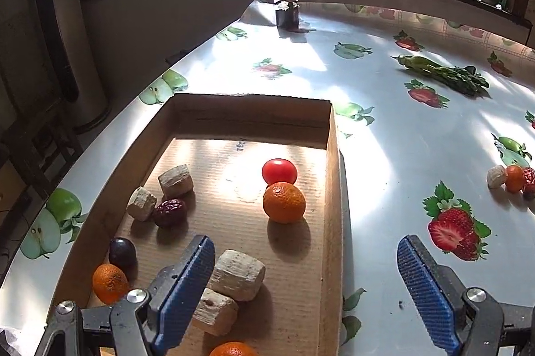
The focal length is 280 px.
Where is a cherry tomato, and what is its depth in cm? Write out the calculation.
Location: (279, 169)
Edge pixels: (261, 172), (296, 170)
Size in the image = √((296 - 261)² + (172 - 170)²) = 35 px
True size ≈ 3.2 cm
Depth = focal length × true size / size in the image = 280 × 3.2 / 35 = 25.6 cm
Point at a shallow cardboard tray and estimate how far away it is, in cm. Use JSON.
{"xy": [223, 137], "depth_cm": 31.3}
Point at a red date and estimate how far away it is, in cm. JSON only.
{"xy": [171, 212], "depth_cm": 21.5}
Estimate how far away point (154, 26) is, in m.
1.325
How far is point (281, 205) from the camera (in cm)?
21.7
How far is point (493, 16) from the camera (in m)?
1.010
